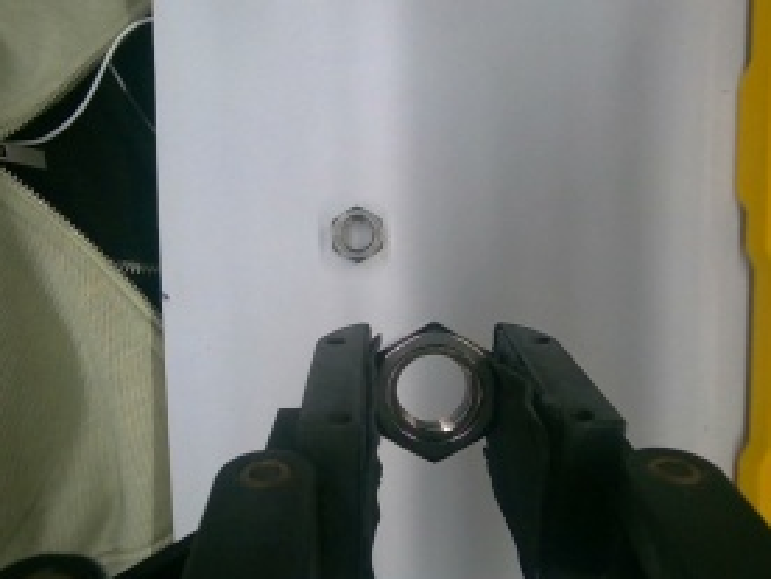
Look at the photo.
What would you say the width of the steel hex nut at (356, 227) is?
Answer: 0.8 in.
How far from the camera would you say the steel hex nut at (356, 227) is?
Answer: 10.3 in.
